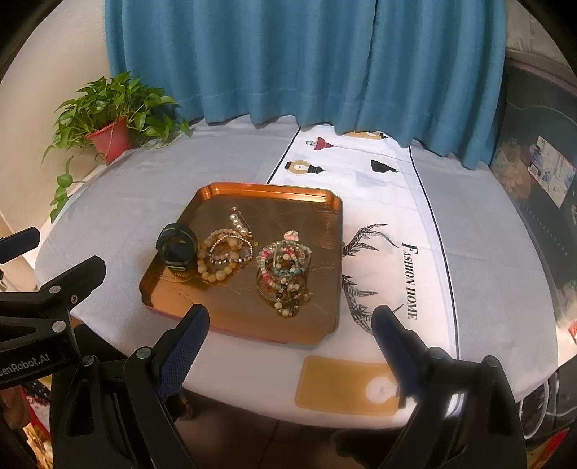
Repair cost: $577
- What's the distance from my viewpoint to the tray at (249,324), in centimeters? A rough figure will do.
- Measured from the camera, the tray at (249,324) is 23 cm away.
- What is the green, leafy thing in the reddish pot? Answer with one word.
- Plant
- How far back from the lens is the surface at (390,225), in centimeters? A rough figure will do.
- The surface at (390,225) lies at roughly 33 cm from the camera.
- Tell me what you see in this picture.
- I see a table with a cloth runner, a brown tray holding beaded bracelets and a black round item, a potted plant to the left, blue curtains behind, and black gripper parts in the foreground.
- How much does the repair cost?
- The repair costs $577.
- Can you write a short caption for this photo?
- A robot's black gripper reaches toward a table with jewelry gathered in a copper-colored tray.
